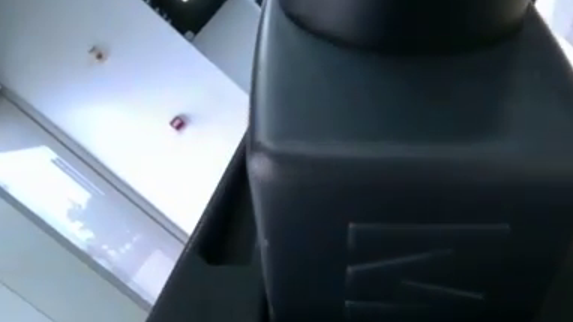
Operator: Find the distance between the surface at [173, 111] and the camera. Report lengths in m. Return JSON.
Robot: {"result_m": 4.22}
Operator: Depth of the surface at [476, 66] from the viewer? Report lengths in m. Return JSON.
Robot: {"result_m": 0.06}
Operator: am i right that the surface at [36, 9] is further from camera than the surface at [345, 267]
Return JSON.
Robot: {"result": true}
